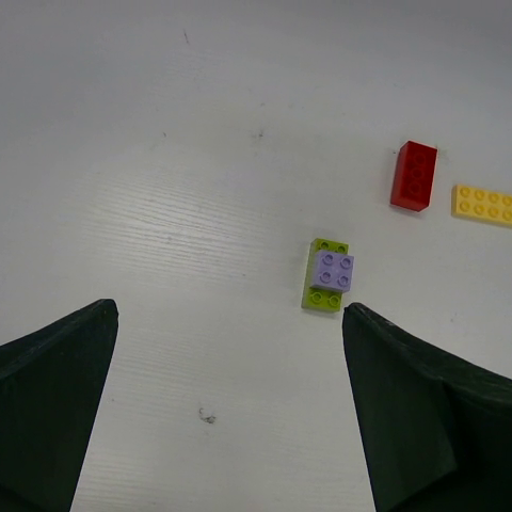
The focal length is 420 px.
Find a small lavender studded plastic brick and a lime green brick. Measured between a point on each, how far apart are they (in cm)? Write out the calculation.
Small lavender studded plastic brick: at (333, 274), depth ≈ 36.3 cm
Lime green brick: at (316, 299), depth ≈ 37.5 cm
Offset in the image plane ≈ 2.6 cm
Depth offset = 37.5 − 36.3 = 1.2 cm
Distance = √(offset in the image plane² + depth offset²) = √(2.6² + 1.2²) = 2.9 cm
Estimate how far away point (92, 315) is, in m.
0.127
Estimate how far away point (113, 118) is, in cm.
40.6
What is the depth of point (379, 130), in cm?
43.8
